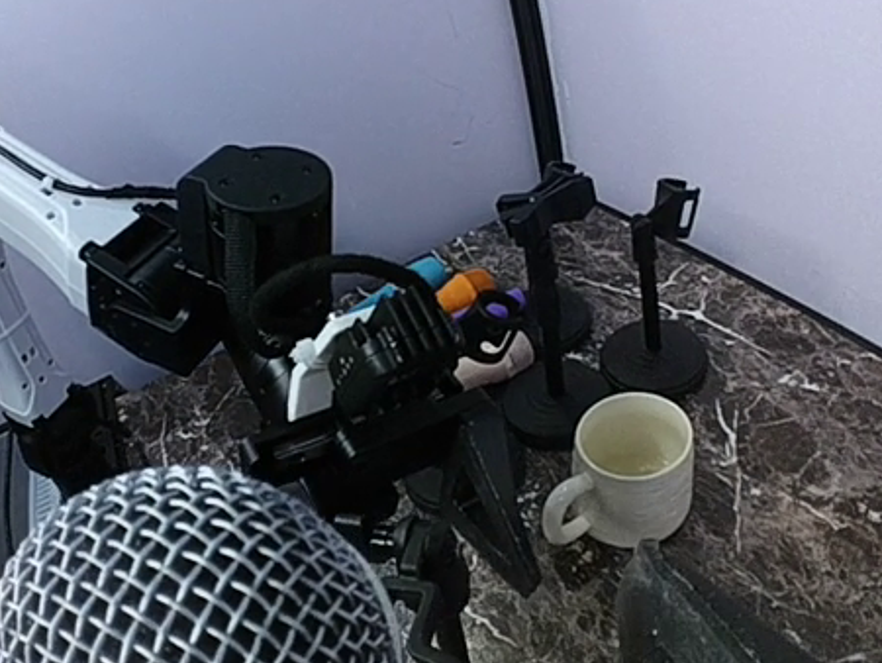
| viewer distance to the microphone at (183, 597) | 64 mm |
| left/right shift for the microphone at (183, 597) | 18 mm left |
